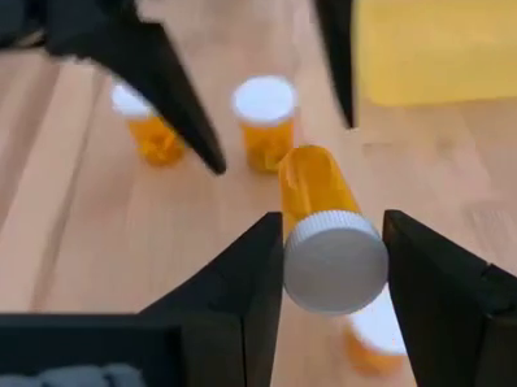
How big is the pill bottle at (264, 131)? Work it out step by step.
Real size ≈ 7.4 cm
Opposite edges: (264, 75), (264, 172)
Apparent size = 172 - 75 = 97 px
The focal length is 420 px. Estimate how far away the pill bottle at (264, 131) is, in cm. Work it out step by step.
Depth = focal length × real size / apparent size = 420 × 7.4 / 97 = 32.0 cm
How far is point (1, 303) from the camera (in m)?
0.276
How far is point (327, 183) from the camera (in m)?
0.122
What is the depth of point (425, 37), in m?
0.441
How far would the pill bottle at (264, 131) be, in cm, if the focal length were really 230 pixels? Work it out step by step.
Depth = focal length × real size / apparent size = 230 × 7.4 / 97 = 17.5 cm
